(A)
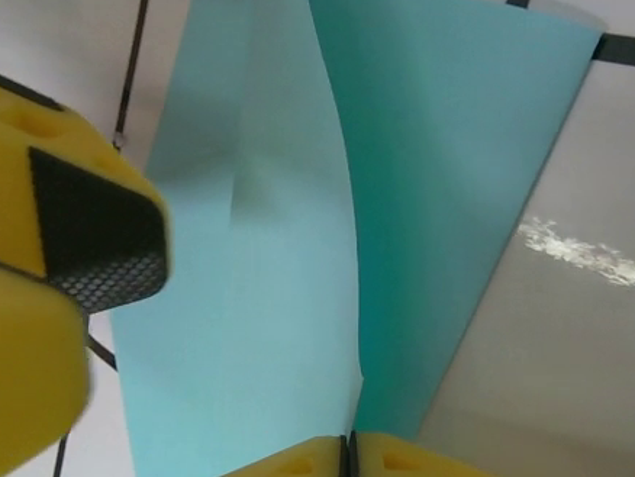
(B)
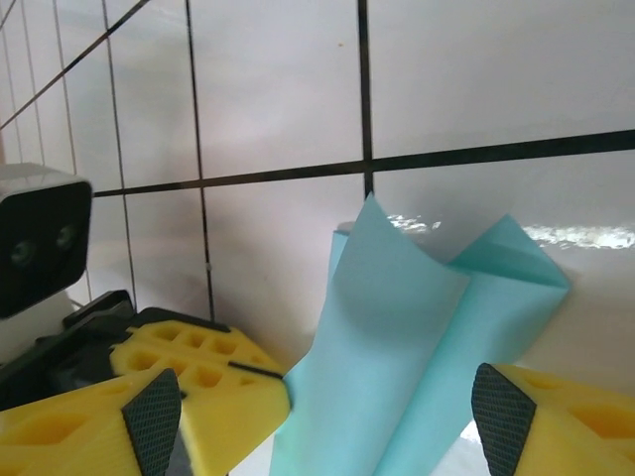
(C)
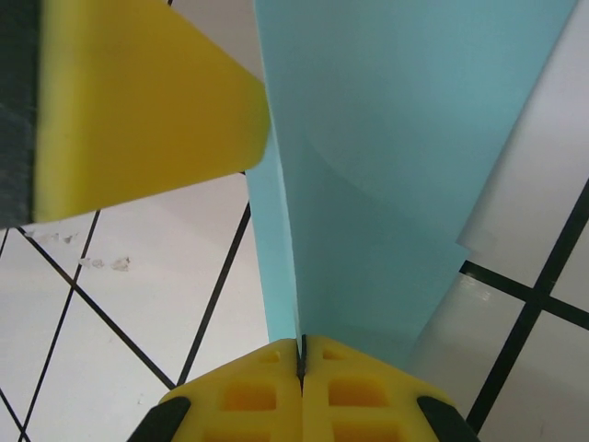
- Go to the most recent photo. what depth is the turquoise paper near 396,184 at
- The depth is 11.2 centimetres.
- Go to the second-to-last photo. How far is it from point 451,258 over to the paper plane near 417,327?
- Somewhere around 2.2 centimetres.
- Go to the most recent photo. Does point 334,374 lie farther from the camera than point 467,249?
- No
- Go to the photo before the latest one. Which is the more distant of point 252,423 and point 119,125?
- Point 119,125 is the more distant one.
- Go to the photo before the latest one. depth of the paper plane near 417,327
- Its depth is about 11.2 centimetres.
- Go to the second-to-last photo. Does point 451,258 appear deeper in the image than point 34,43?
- No
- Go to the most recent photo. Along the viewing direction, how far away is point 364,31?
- It's about 11.9 centimetres away.
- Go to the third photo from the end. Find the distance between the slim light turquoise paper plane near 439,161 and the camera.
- The depth is 9.9 centimetres.
